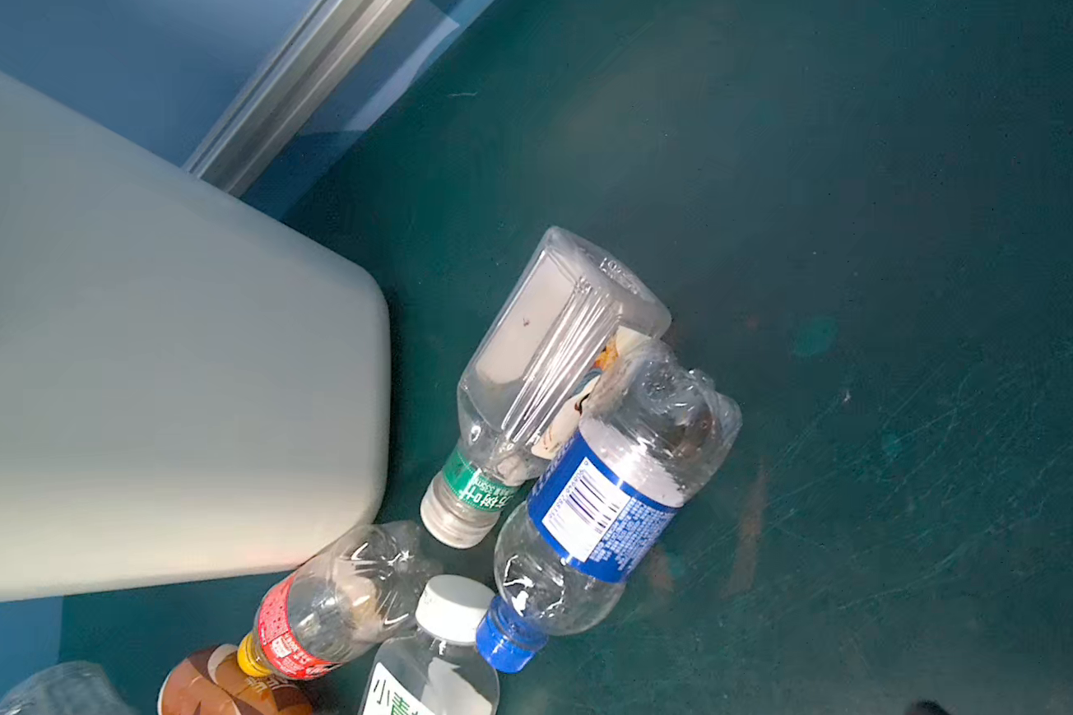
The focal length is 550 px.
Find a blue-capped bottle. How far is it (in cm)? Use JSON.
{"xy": [660, 425], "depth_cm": 20.8}
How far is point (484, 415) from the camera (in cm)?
26.1
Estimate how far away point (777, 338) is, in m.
0.25
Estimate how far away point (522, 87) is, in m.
0.36
